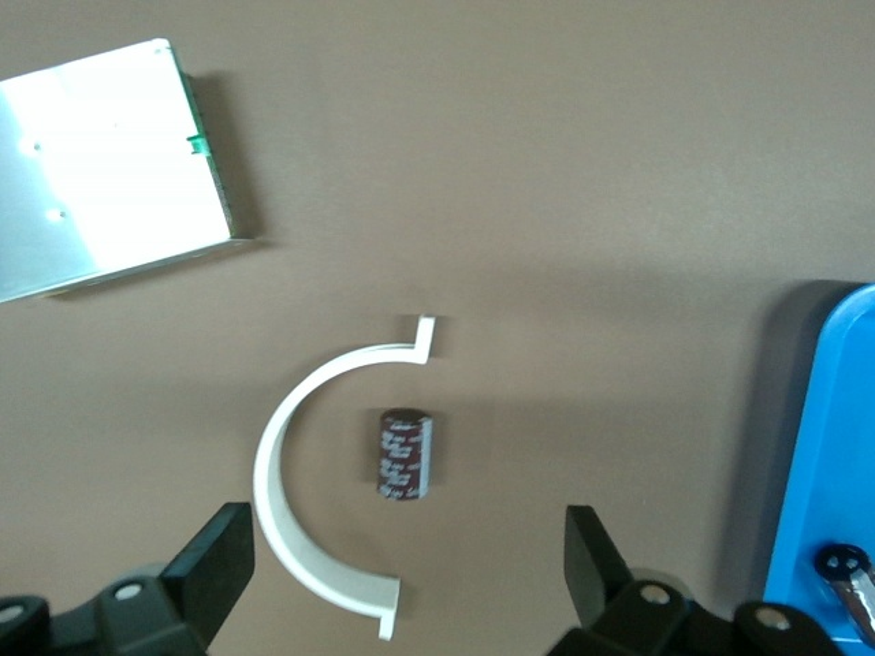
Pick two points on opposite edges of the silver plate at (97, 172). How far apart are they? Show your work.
Physical span ≈ 10.2 cm
Edges: (69, 63), (126, 275)
Apparent span = √((126 − 69)² + (275 − 63)²) = 220 px
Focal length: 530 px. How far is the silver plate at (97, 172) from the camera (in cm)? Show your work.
Distance from the camera = focal length × physical span / apparent span = 530 × 10.2 / 220 = 24.6 cm
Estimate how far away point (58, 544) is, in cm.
33.3
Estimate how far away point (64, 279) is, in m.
0.267
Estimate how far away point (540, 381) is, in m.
0.321
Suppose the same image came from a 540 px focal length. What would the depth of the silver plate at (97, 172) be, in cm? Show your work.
Distance from the camera = focal length × physical span / apparent span = 540 × 10.2 / 220 = 25.0 cm
